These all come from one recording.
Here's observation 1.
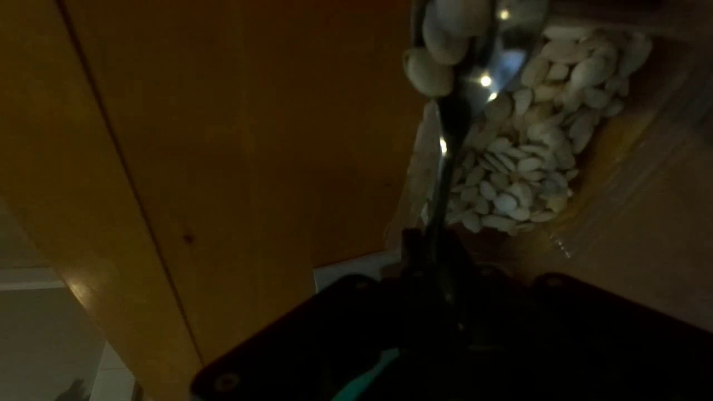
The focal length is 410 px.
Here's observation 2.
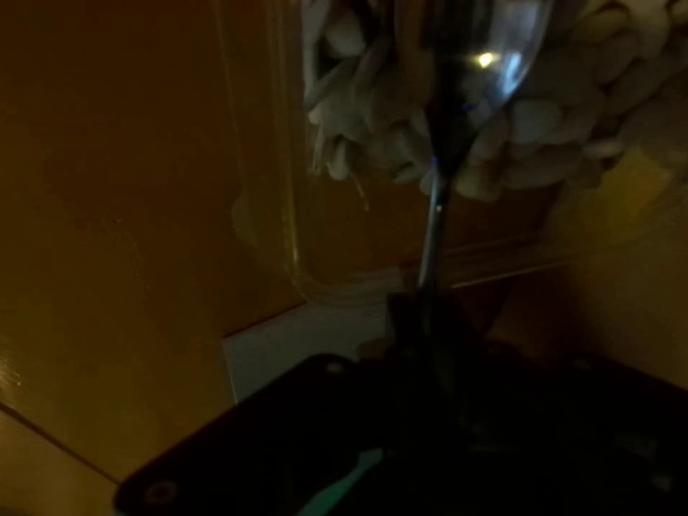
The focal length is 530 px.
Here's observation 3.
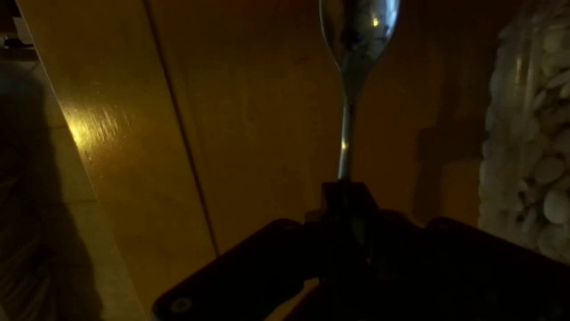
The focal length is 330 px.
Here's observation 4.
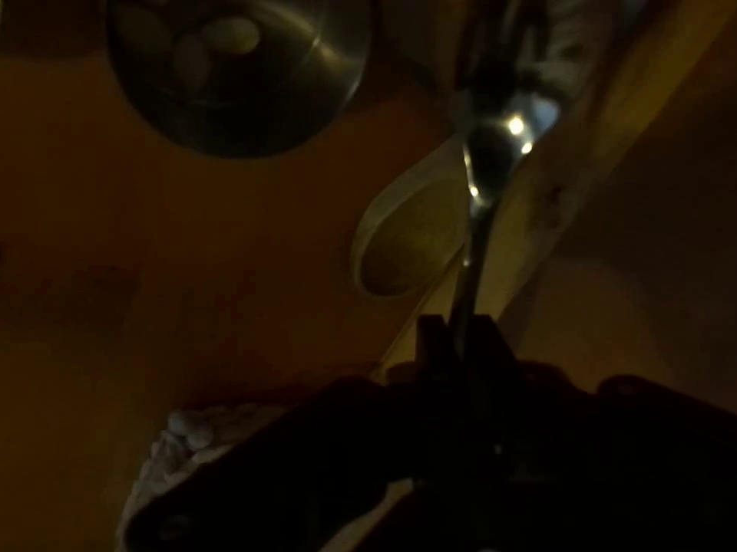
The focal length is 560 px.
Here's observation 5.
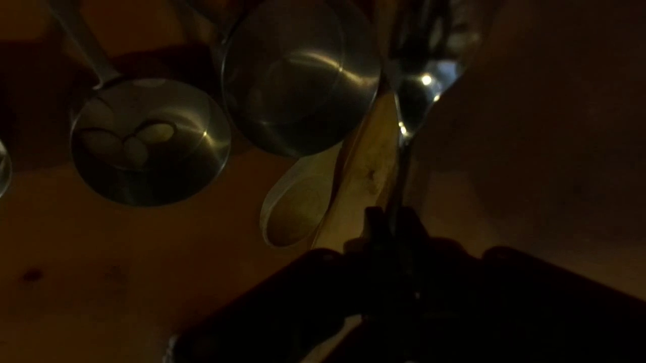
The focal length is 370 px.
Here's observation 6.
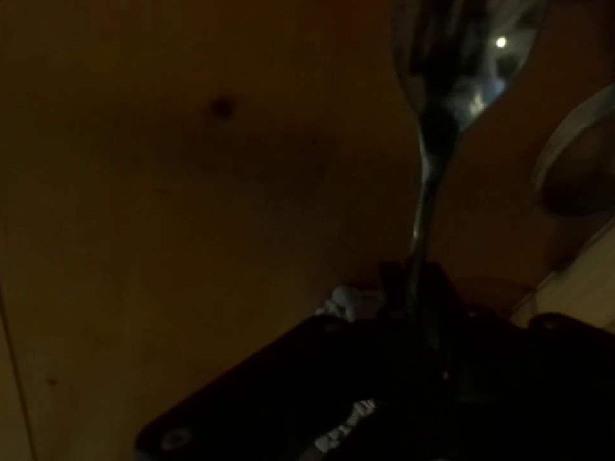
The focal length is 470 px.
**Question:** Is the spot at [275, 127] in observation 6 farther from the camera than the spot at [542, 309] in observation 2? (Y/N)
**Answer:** N

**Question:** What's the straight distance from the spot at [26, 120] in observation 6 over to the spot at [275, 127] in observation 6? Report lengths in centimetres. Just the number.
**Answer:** 10.7

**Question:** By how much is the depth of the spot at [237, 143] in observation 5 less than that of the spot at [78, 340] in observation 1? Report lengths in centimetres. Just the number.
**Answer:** 129.0

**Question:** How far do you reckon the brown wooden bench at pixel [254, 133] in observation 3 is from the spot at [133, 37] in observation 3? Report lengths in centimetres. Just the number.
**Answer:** 9.2

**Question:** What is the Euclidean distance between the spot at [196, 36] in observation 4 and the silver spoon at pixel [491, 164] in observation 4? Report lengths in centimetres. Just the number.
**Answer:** 10.2

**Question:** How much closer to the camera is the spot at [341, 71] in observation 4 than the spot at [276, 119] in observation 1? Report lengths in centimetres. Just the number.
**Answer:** 6.8

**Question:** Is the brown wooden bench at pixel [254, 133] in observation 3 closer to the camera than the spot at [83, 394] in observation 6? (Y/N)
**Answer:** Y

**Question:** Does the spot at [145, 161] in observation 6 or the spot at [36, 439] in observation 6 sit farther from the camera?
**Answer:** spot at [36, 439] in observation 6

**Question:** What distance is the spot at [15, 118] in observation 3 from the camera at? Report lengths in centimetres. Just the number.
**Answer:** 121.9

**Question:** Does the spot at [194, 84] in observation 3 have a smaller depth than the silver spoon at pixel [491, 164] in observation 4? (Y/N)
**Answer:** N

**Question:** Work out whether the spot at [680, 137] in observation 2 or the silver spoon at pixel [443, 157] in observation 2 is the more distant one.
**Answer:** spot at [680, 137] in observation 2

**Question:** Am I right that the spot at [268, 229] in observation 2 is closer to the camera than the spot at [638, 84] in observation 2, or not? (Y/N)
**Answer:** N

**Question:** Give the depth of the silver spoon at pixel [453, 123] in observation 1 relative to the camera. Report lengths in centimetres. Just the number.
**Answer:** 12.6

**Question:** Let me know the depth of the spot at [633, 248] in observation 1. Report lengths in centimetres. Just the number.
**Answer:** 25.5

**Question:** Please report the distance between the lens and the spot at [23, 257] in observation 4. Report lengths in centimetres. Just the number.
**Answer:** 20.2

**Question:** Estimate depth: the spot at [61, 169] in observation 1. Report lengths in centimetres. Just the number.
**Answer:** 25.4

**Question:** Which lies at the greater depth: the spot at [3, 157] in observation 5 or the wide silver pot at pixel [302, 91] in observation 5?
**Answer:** wide silver pot at pixel [302, 91] in observation 5

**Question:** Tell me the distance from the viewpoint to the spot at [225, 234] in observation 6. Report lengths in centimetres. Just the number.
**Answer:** 25.7

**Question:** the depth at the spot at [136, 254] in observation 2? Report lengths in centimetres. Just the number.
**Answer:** 21.8

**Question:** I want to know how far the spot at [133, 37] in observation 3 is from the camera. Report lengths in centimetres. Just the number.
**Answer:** 19.5

